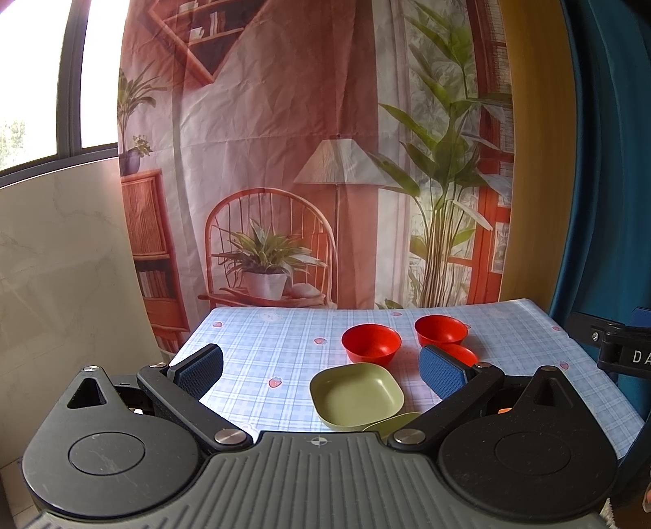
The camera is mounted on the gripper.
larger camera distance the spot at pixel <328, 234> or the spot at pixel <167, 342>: the spot at pixel <167, 342>
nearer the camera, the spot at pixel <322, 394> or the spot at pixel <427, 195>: the spot at pixel <322, 394>
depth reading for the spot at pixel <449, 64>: 24.0 inches
